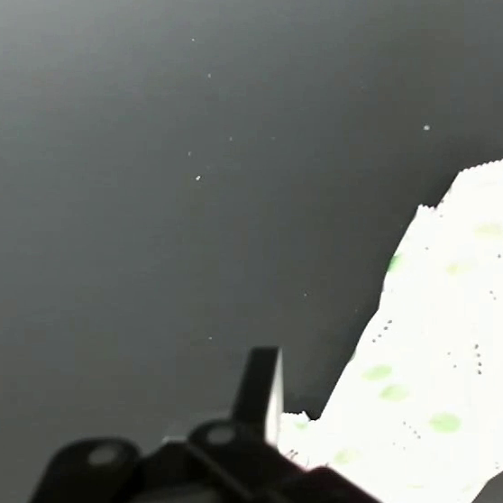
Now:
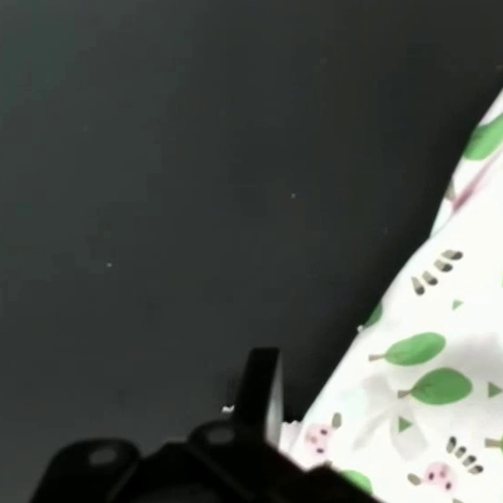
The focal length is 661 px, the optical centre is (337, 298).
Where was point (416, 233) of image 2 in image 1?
[370, 310]
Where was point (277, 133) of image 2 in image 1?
[292, 265]
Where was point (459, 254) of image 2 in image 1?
[390, 321]
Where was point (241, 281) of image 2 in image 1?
[280, 343]
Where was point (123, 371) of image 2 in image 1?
[218, 399]
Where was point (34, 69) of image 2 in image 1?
[168, 244]
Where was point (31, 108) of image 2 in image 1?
[167, 262]
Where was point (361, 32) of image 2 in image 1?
[329, 215]
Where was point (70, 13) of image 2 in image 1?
[186, 217]
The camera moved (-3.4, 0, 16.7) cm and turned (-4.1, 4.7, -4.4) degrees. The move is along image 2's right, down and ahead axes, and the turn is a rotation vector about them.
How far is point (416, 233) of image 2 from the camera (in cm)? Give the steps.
Same point in image 1: (370, 310)
Lens distortion: small
Corrected for the turn = (370, 310) rotated by (4.1, -4.7, 4.4) degrees = (317, 263)
Shift in x = 317 - 416 = -99 px
Pixels from centre = 317 - 337 = -20 px
Depth = (focal length · move right - pixels from centre · move ahead) / shift = (661 · (-3.4) - (-20) · 16.7) / (-99) = (-2247.4 - (-334)) / (-99) = -1913.4 / (-99) = 19.3 cm
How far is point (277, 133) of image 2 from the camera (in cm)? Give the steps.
Same point in image 1: (292, 265)
Lens distortion: small
Corrected for the turn = (292, 265) rotated by (4.1, -4.7, 4.4) degrees = (241, 211)
Shift in y = 211 - 133 = 78 px
Pixels from centre = 211 - 298 = -87 px
Depth = (focal length · move down - pixels from centre · move ahead) / shift = (661 · 0 - (-87) · 16.7) / 78 = (0 - (-1452.9)) / 78 = 1452.9 / 78 = 18.6 cm
